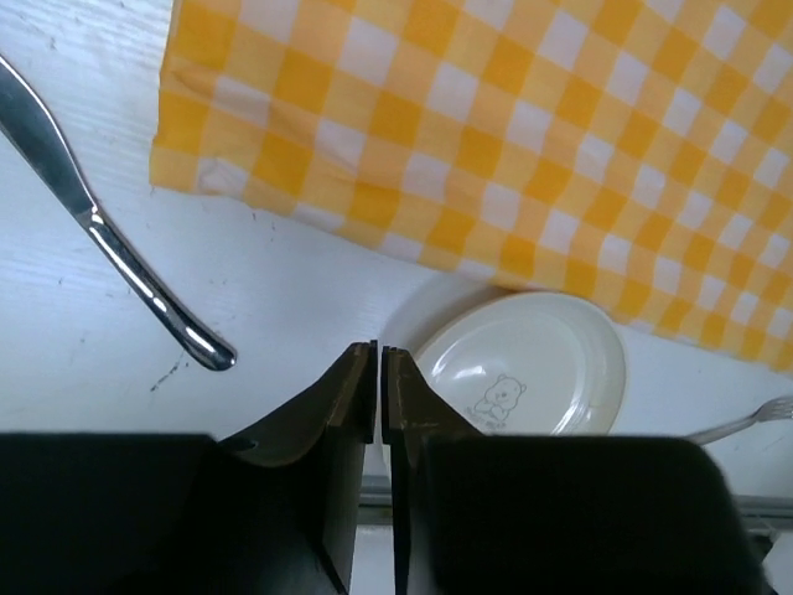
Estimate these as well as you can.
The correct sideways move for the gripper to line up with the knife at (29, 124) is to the left.
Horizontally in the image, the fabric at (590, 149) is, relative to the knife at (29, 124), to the right.
